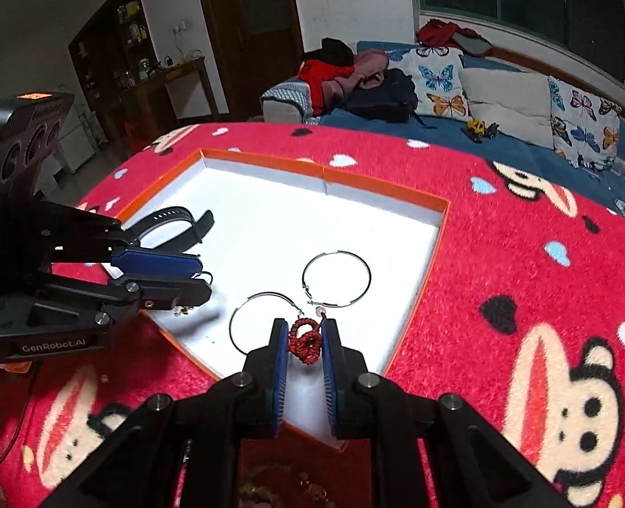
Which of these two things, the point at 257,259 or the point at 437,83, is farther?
the point at 437,83

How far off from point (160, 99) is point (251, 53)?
1.17 meters

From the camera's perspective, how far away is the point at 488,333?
152 mm

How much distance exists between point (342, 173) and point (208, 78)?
256.8 centimetres

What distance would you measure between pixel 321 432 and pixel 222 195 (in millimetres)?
247

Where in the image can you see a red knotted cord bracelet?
(304, 340)

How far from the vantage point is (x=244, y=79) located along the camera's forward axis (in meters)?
2.13

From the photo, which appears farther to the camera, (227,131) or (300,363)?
(227,131)

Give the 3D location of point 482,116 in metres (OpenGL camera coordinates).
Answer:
(0.918, 0.744, -1.115)

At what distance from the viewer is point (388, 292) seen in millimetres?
178

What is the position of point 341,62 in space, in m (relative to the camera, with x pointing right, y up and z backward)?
(0.153, 0.989, -1.151)

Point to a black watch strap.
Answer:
[186, 240]

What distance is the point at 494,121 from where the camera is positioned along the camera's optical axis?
107.6cm

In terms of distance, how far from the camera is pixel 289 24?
158.2 cm

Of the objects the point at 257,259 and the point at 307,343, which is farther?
the point at 257,259

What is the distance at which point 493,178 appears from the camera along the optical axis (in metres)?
0.26

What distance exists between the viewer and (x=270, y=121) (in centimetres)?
118.8

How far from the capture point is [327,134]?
0.36 metres

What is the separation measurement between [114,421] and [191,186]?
0.27 meters
